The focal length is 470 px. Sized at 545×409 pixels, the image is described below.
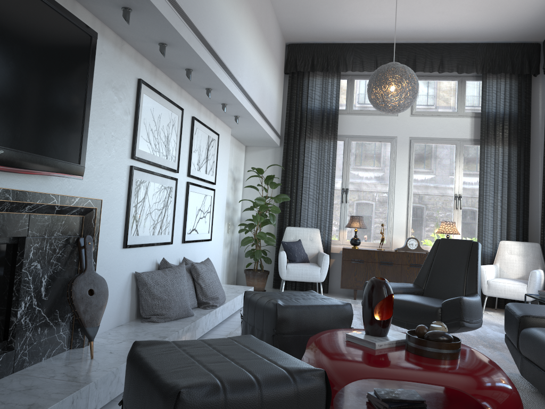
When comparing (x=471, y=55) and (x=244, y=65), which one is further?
(x=471, y=55)

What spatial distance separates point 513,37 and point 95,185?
5.36 meters

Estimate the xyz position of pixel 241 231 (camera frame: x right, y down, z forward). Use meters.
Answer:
(-0.38, 0.56, 5.72)

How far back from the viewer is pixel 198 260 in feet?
14.6

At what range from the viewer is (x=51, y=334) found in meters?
2.23

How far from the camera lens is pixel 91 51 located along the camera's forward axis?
2274mm

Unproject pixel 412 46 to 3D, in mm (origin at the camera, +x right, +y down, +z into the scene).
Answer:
(1811, -1800, 6088)

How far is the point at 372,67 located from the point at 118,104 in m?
4.12

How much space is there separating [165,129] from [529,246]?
4375 millimetres

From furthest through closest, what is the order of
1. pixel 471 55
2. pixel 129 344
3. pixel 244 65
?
1. pixel 471 55
2. pixel 244 65
3. pixel 129 344

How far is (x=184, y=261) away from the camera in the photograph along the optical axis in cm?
393

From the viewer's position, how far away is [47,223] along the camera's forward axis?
215 cm

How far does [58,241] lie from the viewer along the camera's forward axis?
7.37ft

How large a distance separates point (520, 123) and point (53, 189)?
550 centimetres

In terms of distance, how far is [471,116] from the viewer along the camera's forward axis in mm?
6052

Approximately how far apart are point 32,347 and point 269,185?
3967 mm

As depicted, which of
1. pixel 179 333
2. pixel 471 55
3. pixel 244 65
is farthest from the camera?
pixel 471 55

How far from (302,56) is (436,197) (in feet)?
8.36

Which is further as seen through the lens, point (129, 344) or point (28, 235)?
point (129, 344)

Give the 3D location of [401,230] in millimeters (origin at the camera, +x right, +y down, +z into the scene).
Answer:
(1653, 575, 6065)

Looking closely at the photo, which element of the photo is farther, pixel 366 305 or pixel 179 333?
pixel 179 333

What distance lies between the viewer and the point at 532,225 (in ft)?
19.1

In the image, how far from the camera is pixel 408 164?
20.1 feet
